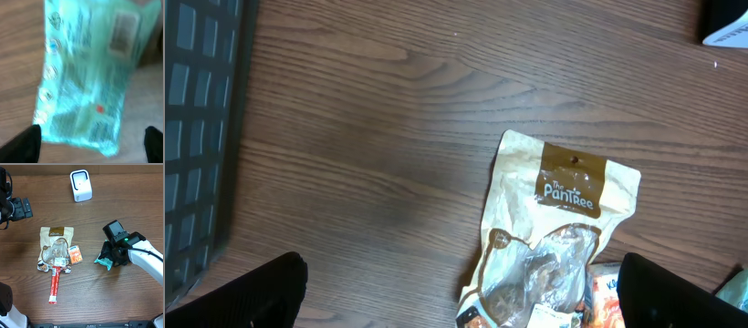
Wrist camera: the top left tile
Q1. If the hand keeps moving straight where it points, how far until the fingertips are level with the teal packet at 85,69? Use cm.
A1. Measured along the approach axis, the fingertips are short of the teal packet at 85,69 by 4.8 cm.

